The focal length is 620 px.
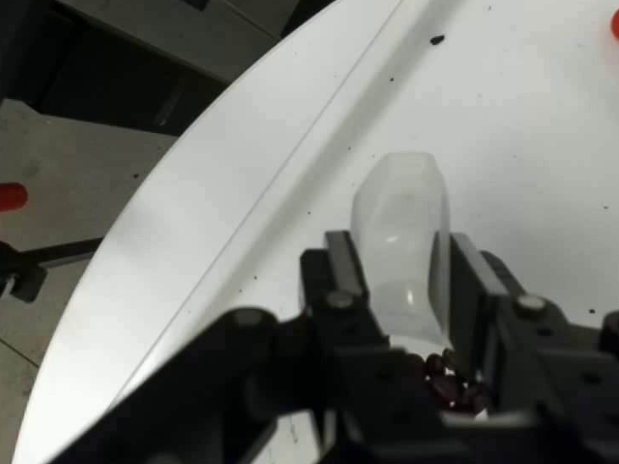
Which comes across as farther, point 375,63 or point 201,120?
point 201,120

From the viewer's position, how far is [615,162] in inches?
11.85

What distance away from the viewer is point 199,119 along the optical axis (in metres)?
0.345

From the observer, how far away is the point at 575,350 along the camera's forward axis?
0.362ft

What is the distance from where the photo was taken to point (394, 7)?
0.316 m

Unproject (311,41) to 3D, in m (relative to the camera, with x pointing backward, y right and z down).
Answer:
(-0.327, 0.001, -0.101)

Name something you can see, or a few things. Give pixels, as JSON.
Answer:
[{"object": "clear handle", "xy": [401, 215]}]

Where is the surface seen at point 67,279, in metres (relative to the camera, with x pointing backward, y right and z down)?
(-1.199, -0.475, 0.094)

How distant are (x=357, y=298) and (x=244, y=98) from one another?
230 millimetres

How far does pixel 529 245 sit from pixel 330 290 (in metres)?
0.201

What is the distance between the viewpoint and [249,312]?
0.119 metres

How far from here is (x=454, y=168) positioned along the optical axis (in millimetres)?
315

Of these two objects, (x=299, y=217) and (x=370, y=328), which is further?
(x=299, y=217)

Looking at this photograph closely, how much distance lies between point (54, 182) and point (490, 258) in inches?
45.87

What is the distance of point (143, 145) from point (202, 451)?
1.105m

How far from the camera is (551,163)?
0.306 m

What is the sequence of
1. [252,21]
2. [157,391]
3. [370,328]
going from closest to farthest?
1. [157,391]
2. [370,328]
3. [252,21]

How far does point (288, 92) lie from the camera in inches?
13.09
